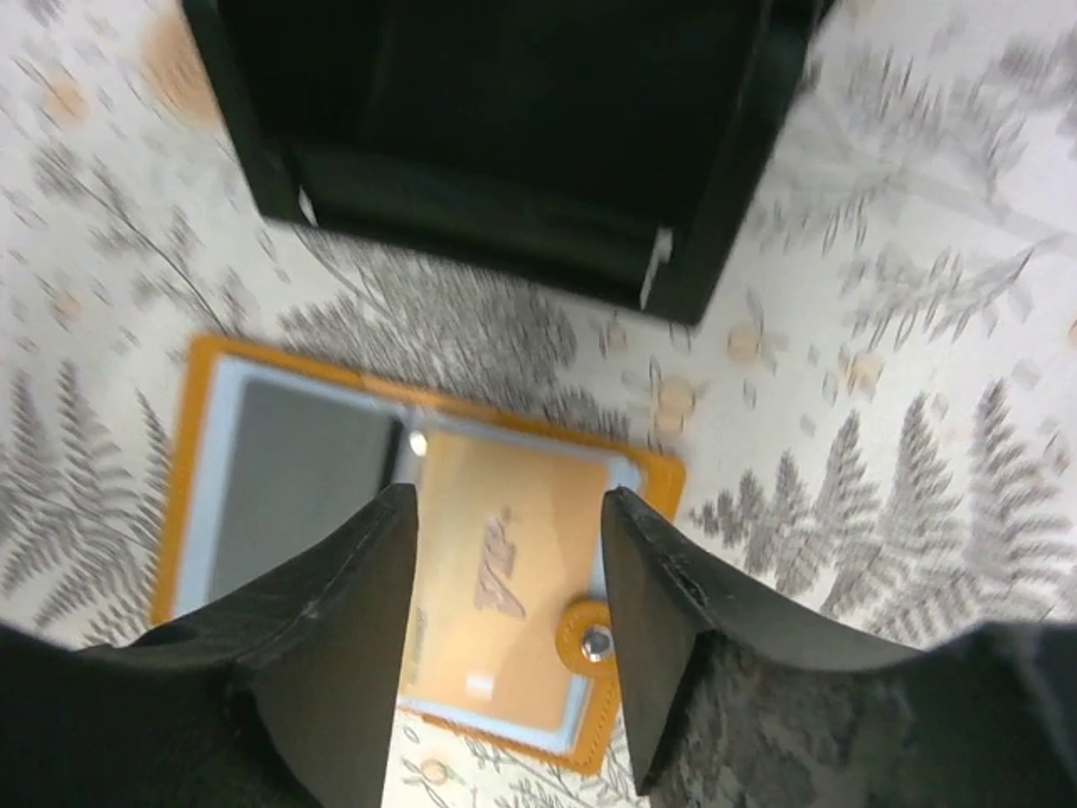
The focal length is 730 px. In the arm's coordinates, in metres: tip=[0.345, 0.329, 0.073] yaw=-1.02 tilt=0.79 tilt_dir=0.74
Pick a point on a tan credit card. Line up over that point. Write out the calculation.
Tan credit card: at (507, 546)
Spot straight below the gripper: (552, 450)
Error right in the image ≈ -0.013 m
Error up in the image ≈ -0.029 m
Image right, in the arm's axes = (cos(yaw), sin(yaw)) = (cos(-1.02), sin(-1.02)) = (0.523, -0.852)
Image up, in the arm's axes = (-sin(yaw), cos(yaw)) = (0.852, 0.523)
Move = error right * image right + error up * image up = -0.013 * (0.523, -0.852) + (-0.029) * (0.852, 0.523) = (-0.032, -0.004) m
New position = tip + move = (0.345, 0.329) + (-0.032, -0.004) = (0.313, 0.325) m
Length of the move = sqrt((-0.032)^2 + (-0.004)^2) = 0.032 m
Lined up before moving (within 0.02 m)? 0.032 >= 0.02, so no
